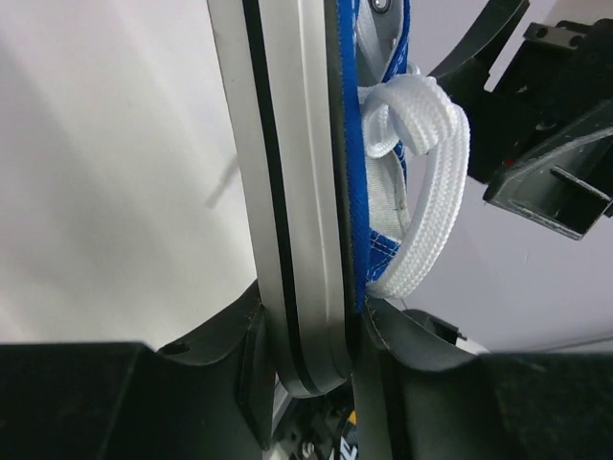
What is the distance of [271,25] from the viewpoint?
7.3cm

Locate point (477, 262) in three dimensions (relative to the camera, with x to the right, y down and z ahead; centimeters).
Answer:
(28.4, 5.4, 63.8)

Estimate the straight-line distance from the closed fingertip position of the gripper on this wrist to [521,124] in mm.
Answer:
159

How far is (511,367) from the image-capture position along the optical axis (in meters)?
0.032

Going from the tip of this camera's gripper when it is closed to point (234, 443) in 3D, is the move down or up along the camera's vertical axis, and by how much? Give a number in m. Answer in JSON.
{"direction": "down", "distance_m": 0.020}

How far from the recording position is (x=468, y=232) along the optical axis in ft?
2.042

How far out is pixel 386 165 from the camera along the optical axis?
0.119 m

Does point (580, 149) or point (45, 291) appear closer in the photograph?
point (580, 149)

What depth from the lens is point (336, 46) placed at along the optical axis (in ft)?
0.257

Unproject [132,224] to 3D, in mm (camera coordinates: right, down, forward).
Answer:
(-148, -5, 308)

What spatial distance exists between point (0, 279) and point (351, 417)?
36.0 centimetres

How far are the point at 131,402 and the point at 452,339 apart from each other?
0.377 meters

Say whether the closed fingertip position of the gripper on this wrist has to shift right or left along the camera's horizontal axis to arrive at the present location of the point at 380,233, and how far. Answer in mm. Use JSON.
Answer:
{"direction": "right", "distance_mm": 22}

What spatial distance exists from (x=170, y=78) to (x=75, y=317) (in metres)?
0.281

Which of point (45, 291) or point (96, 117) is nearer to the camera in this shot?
point (45, 291)

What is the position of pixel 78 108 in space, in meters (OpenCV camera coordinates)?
(-0.192, -0.100, 0.304)

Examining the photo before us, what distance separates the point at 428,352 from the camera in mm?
70

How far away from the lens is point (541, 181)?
0.169 metres

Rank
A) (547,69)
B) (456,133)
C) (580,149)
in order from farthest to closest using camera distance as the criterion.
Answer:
(547,69)
(580,149)
(456,133)

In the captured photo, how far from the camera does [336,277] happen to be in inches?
3.86

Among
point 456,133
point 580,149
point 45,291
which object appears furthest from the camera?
point 45,291

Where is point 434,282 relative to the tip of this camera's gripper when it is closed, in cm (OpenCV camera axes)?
(22.2, 7.5, 52.9)

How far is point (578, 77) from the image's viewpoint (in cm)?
19.4

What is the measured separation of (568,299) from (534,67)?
0.531 m

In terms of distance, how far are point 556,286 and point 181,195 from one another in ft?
1.962

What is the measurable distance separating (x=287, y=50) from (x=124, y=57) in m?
0.369

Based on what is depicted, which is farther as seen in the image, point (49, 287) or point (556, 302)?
point (556, 302)
